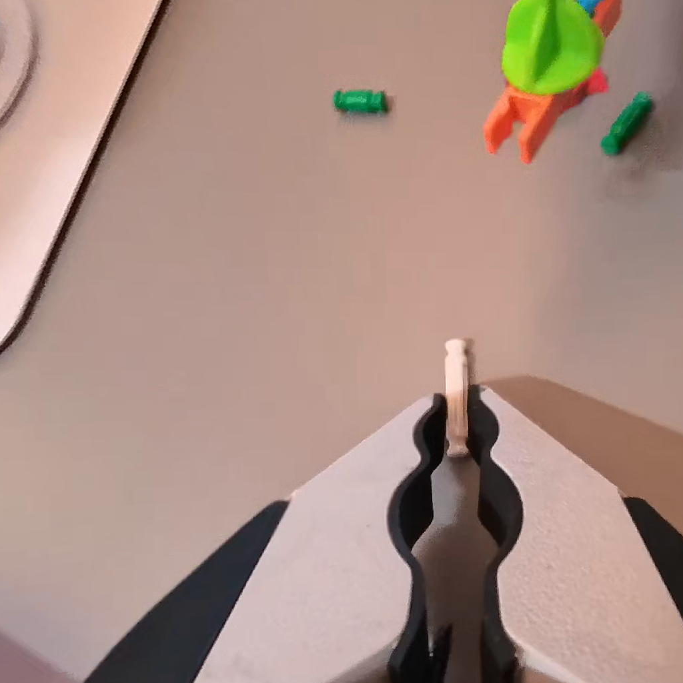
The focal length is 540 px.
The surface at <326, 262> and the surface at <279, 63>: which one is nearer to the camera?
Options: the surface at <279, 63> | the surface at <326, 262>
-> the surface at <326, 262>
Need the farther of the surface at <123, 140> and the surface at <301, 261> from the camera.
Options: the surface at <123, 140> | the surface at <301, 261>
-> the surface at <123, 140>
Check the photo: how much farther is the surface at <1, 331> than the surface at <527, 648>?
Options: 4 in | 7 in
-> 7 in
What distance is the surface at <455, 473> from the camera at?
Options: 6 in | 12 in
-> 6 in
How far is the surface at <527, 648> located from the surface at <326, 262>?
Options: 6 in | 3 in | 10 in
-> 6 in
